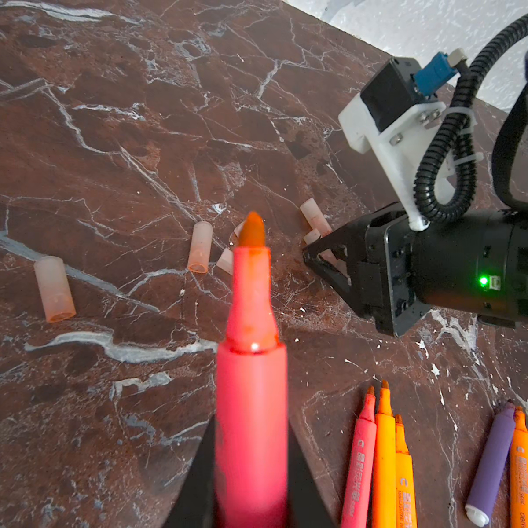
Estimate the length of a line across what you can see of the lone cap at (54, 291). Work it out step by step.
True size ≈ 4.0 cm
Edges: (46, 255), (62, 320)
Size in the image = √((62 − 46)² + (320 − 255)²) = 67 px
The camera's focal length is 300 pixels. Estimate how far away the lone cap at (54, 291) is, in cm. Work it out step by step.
Distance from the camera = focal length × true size ÷ size in the image = 300 × 4.0 ÷ 67 = 17.9 cm
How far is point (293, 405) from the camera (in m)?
0.221
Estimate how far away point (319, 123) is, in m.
0.361
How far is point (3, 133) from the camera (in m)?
0.215
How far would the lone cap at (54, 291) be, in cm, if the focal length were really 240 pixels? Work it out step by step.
Distance from the camera = focal length × true size ÷ size in the image = 240 × 4.0 ÷ 67 = 14.3 cm
